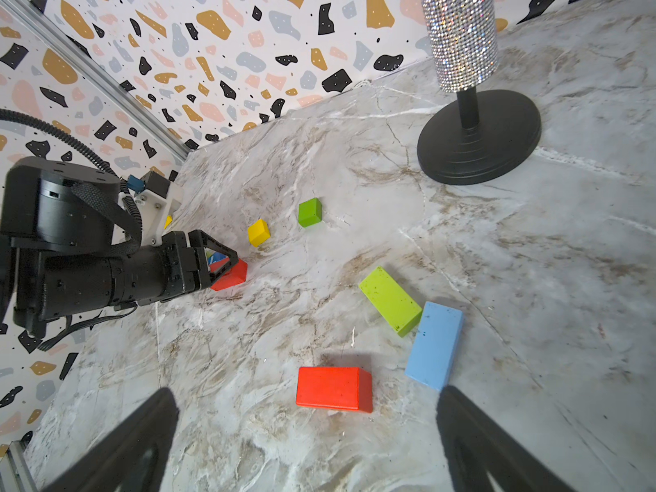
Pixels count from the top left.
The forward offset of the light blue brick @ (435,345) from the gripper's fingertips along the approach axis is 9.8 cm.
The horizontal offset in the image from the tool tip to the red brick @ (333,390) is 2.3 cm right.
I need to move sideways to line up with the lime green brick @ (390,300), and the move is 7.9 cm right.
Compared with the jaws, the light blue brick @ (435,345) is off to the right.
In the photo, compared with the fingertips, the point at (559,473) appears lower.
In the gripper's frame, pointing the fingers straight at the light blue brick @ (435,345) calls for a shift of 10.4 cm right and 7.7 cm down.
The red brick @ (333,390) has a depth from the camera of 22.8 cm.
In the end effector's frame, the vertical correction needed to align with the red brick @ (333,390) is 11.6 cm down.
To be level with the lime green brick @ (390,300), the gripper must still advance 14.3 cm.
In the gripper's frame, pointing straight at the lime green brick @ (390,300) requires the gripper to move down.
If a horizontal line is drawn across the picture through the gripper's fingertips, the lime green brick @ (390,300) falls above it.
